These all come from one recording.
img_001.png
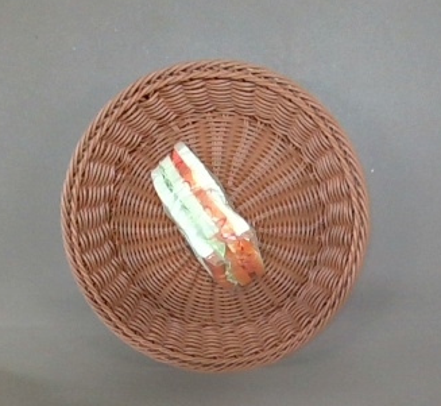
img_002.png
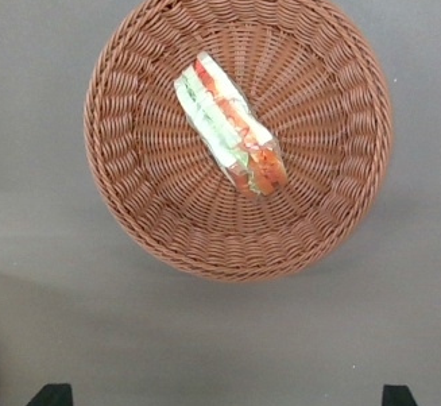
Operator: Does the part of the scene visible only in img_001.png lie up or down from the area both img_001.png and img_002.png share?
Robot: up
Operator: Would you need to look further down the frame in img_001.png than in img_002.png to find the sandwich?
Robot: yes
